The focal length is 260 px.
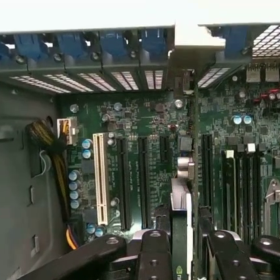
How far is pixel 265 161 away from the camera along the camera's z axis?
9.56 inches

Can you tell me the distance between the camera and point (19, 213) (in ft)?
0.613

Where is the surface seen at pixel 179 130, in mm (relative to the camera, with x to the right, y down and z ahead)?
(39, -9, 248)

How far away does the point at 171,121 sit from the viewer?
0.248 meters

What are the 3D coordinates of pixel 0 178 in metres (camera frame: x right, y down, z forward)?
(-0.085, 0.024, 0.166)

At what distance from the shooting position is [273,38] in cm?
15.7

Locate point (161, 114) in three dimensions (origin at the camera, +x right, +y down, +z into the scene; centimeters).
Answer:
(2.1, -2.4, 24.8)

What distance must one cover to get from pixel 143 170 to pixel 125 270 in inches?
6.04

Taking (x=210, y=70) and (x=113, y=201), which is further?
(x=113, y=201)

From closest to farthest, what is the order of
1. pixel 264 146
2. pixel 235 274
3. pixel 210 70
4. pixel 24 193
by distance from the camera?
pixel 235 274, pixel 210 70, pixel 24 193, pixel 264 146

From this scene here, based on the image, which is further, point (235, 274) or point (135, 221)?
point (135, 221)

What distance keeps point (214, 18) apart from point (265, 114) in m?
0.173

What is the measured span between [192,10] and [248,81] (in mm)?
150

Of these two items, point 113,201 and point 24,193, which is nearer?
point 24,193

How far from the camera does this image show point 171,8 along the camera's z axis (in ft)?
0.319

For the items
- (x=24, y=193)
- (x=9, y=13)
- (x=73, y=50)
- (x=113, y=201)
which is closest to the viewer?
(x=9, y=13)

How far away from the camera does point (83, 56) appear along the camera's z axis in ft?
0.455

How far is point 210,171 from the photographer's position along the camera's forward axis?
0.801ft

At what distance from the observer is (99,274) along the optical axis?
9.4 cm

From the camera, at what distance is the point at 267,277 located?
0.298 feet

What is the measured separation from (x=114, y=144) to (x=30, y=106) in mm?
81

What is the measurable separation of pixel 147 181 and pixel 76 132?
8.1 centimetres

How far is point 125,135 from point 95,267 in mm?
167
